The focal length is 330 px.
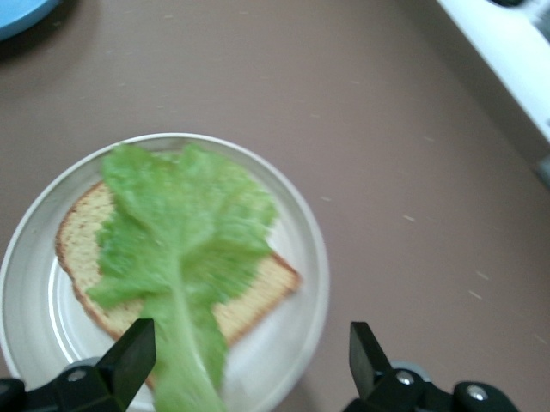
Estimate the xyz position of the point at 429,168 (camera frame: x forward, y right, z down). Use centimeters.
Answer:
(30.2, 13.9, -3.5)

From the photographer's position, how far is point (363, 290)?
10.07 inches

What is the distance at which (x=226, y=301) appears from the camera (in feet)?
0.702

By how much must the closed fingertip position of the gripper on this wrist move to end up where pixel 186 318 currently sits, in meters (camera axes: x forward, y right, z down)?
(0.011, -0.037, -0.001)

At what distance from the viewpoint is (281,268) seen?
0.228 meters

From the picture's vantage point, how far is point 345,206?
27.4 cm

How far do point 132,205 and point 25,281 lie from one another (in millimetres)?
82

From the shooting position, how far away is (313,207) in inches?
10.59

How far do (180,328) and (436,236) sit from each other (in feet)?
0.718

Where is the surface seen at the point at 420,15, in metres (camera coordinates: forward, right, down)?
(0.360, 0.157, -0.210)

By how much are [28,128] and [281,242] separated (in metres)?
0.207

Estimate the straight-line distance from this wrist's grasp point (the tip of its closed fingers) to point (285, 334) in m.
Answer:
0.067

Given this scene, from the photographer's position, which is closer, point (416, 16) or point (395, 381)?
point (395, 381)

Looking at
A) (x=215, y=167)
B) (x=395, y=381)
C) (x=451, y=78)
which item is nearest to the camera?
(x=395, y=381)

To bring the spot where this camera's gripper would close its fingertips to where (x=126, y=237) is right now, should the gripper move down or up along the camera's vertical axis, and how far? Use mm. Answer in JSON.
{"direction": "up", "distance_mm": 41}

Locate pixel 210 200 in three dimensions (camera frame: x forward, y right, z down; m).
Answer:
(0.215, -0.043, -0.005)

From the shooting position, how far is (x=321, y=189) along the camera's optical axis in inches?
10.84

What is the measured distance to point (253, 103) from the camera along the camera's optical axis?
0.288 metres

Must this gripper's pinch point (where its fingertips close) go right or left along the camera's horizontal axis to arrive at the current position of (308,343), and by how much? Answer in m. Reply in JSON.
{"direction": "right", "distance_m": 0.031}

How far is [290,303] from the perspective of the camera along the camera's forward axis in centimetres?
23.1

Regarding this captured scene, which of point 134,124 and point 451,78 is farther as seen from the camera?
point 451,78

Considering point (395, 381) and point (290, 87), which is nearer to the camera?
point (395, 381)

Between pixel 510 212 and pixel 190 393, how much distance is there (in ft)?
1.003

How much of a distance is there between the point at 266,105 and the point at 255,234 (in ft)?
0.432

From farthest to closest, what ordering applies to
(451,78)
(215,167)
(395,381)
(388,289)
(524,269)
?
(451,78) → (524,269) → (388,289) → (215,167) → (395,381)

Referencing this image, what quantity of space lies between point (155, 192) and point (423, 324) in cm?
22.0

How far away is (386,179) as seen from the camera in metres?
0.289
